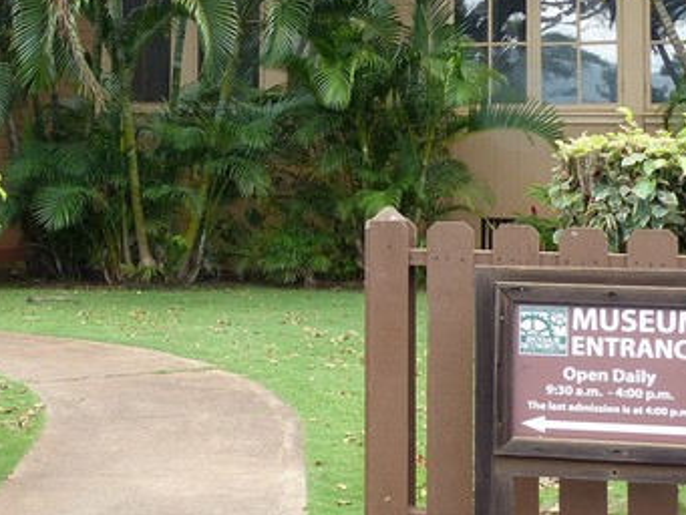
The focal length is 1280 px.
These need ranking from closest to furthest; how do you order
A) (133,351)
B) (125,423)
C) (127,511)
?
(127,511) → (125,423) → (133,351)

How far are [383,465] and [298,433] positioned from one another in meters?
2.44

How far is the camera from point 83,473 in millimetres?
6155

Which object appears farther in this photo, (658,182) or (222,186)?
(222,186)

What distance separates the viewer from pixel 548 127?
14034mm

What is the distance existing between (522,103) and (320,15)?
2.51 meters

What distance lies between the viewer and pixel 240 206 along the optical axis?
15259mm

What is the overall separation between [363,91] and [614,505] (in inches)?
338

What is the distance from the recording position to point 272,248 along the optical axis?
14.6 metres

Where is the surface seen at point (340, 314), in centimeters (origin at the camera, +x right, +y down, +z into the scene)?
(-3, 53, 1219)

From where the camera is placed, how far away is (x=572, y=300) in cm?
428

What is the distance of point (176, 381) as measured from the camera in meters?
8.34

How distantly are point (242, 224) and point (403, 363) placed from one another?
10758 millimetres

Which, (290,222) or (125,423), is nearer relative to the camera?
(125,423)

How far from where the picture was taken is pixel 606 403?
4280 millimetres

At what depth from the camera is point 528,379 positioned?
4318 millimetres

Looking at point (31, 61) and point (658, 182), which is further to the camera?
point (31, 61)

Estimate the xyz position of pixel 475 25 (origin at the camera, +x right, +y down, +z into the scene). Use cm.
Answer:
(166, -290, 1596)

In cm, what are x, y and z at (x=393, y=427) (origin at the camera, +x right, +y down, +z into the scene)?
(17, 59, 465)

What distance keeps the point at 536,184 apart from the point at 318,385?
23.3 ft

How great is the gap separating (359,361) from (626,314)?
5.31m

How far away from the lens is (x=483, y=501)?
436 cm

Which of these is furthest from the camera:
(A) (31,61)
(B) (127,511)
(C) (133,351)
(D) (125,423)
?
(A) (31,61)
